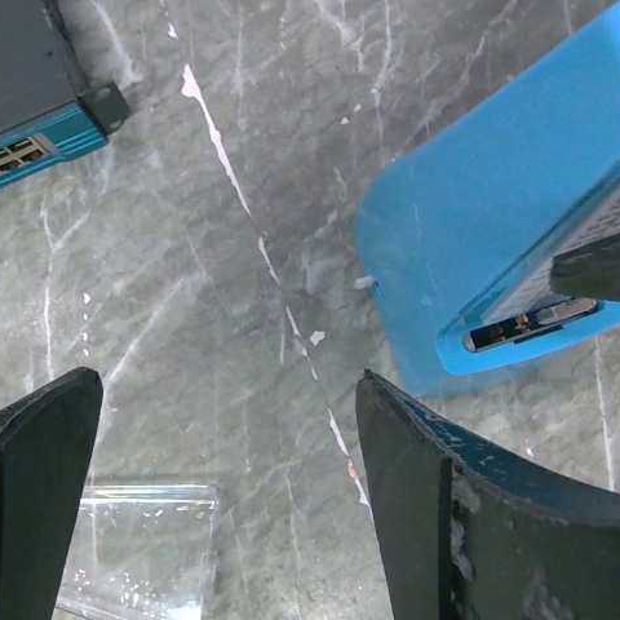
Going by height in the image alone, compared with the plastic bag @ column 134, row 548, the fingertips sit higher.
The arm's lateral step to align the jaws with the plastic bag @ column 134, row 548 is 0.053 metres to the left.
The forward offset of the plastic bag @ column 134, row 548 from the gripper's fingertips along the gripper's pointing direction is 0.006 metres.
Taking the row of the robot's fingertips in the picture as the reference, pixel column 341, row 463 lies below it.
